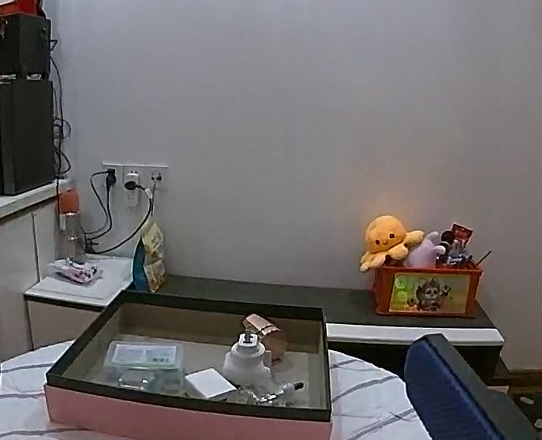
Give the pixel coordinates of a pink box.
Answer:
(193, 417)
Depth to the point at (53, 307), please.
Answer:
Roughly 1.32 m from the viewpoint.
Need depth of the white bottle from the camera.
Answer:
Maybe 0.51 m.
